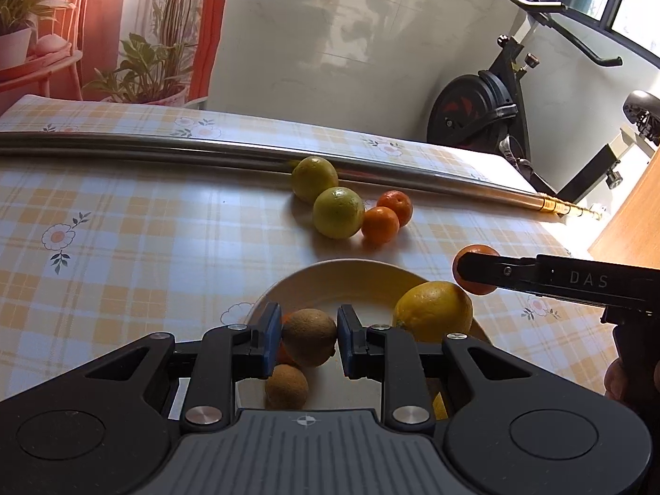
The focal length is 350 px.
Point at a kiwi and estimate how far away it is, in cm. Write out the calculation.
Location: (309, 337)
Edges: (309, 308), (309, 368)
Size in pixels = 368 - 308 = 60 px
Physical size: about 2.4 cm
Distance from the camera = focal length * physical size / size in pixels = 350 * 2.4 / 60 = 14.0 cm
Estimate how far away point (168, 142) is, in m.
0.339
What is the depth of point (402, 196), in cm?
35.7
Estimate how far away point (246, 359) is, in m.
0.098
